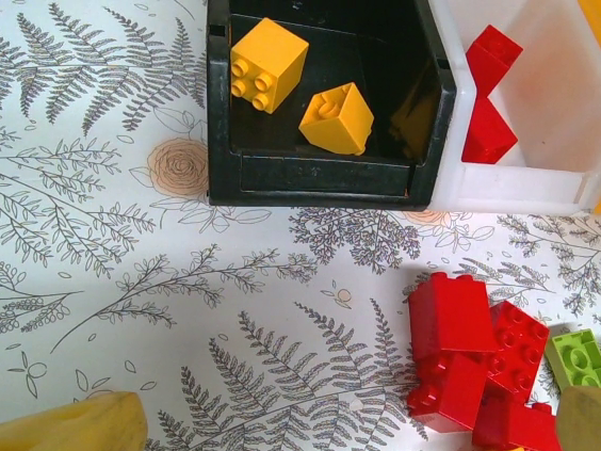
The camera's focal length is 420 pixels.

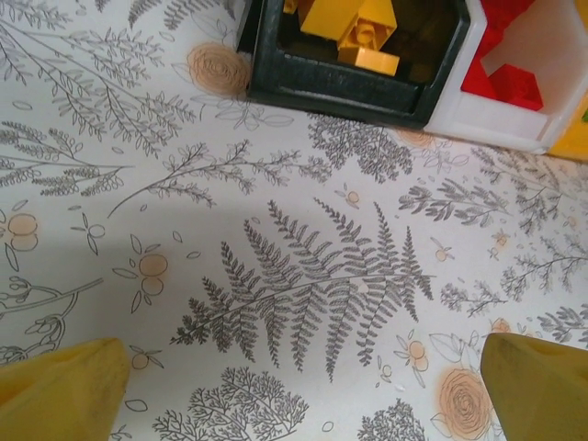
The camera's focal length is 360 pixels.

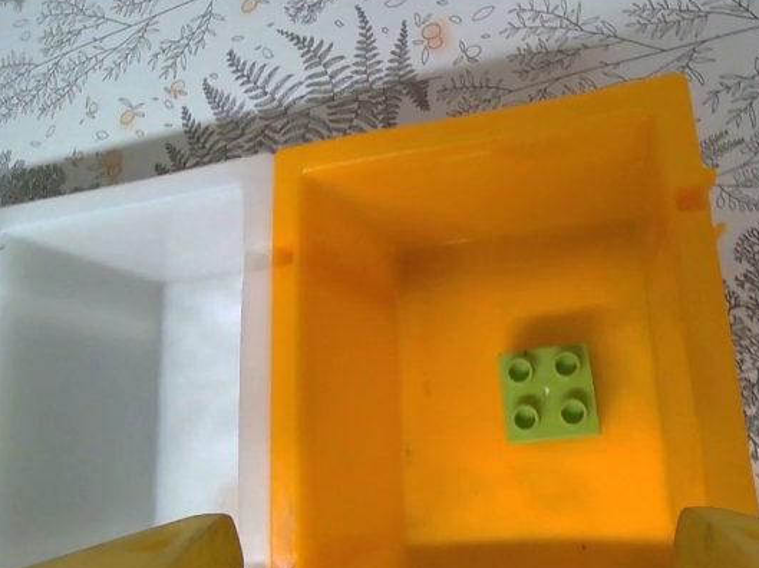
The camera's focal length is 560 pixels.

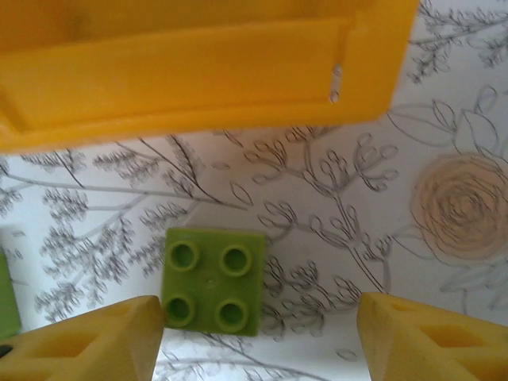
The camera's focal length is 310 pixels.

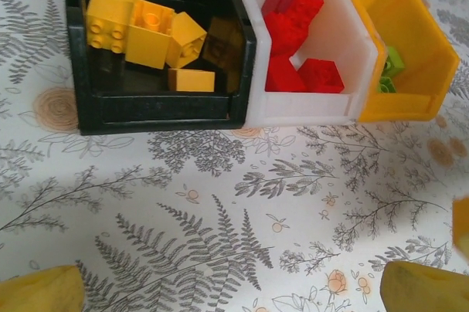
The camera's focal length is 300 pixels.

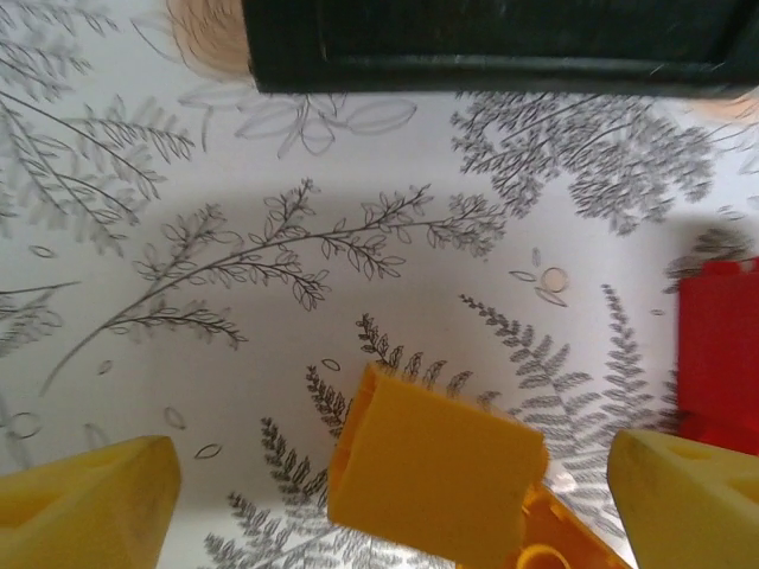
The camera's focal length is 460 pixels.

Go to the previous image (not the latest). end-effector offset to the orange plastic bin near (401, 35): right by 20 cm, up by 6 cm, forward by 32 cm
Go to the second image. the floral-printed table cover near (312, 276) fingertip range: 11 cm
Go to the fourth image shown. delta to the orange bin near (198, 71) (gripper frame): left by 2 cm, up by 7 cm, forward by 2 cm
